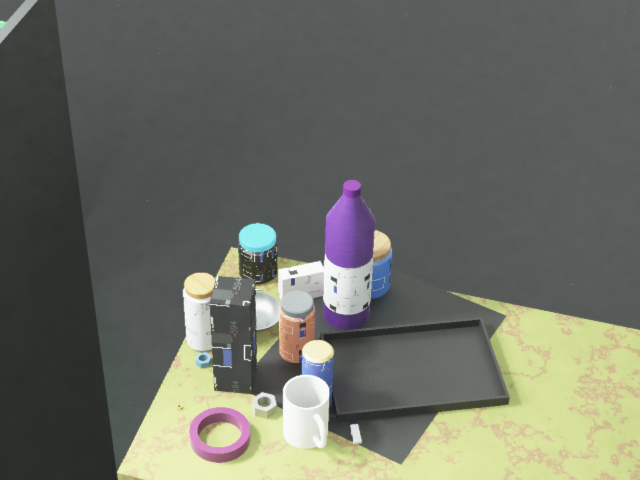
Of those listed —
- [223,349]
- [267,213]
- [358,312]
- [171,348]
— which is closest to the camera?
[223,349]

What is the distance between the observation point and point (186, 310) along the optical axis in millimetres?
2324

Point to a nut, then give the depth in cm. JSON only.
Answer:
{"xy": [264, 410], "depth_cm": 224.5}

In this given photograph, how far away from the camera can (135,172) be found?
4145 millimetres

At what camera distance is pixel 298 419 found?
2.163 m

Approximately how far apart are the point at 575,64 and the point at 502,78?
0.290 meters

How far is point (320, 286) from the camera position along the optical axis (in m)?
2.474

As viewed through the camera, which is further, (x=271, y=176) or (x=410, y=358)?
(x=271, y=176)

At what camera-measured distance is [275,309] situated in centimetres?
244.6

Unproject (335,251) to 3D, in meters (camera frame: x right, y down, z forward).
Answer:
(0.028, 0.020, 2.309)

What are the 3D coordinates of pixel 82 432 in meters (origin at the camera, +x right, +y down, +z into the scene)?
(-0.535, 0.434, 2.923)

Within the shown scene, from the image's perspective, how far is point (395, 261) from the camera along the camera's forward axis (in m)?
3.848

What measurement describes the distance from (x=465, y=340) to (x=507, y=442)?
0.806ft

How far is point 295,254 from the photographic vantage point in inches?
152.07

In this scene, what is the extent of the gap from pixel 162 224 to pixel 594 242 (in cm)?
131.3

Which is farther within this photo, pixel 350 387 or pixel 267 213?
pixel 267 213

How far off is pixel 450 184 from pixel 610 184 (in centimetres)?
51.3

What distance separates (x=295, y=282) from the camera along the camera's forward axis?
2447 millimetres

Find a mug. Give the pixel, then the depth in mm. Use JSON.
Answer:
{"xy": [306, 412], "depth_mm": 2148}
